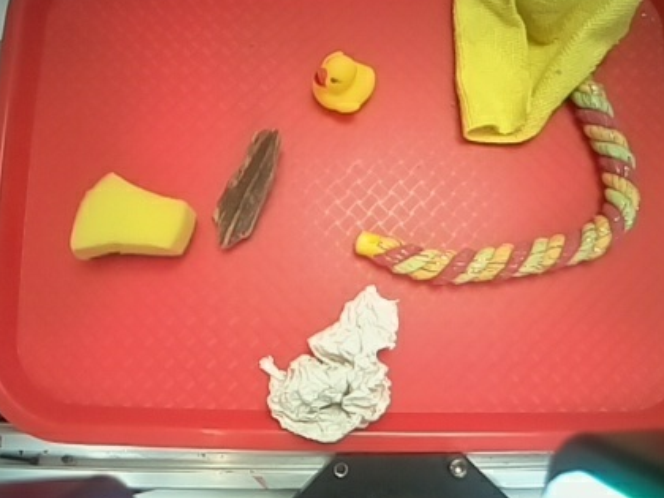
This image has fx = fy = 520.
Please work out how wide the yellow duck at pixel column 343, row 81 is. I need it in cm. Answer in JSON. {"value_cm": 3.0}
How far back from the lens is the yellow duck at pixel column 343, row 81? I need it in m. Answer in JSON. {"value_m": 0.271}
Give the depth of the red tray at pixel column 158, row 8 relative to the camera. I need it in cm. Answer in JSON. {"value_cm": 29.1}
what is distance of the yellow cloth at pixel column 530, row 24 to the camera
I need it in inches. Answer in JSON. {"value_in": 11.2}
